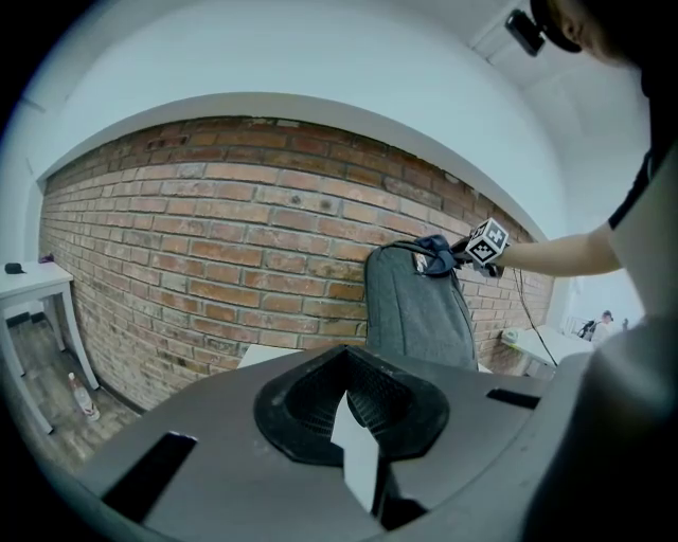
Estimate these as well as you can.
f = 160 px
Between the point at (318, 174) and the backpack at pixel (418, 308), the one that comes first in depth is the backpack at pixel (418, 308).
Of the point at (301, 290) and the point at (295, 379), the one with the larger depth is the point at (301, 290).
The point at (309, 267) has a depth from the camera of 0.441 m.
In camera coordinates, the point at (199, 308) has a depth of 0.385 m.
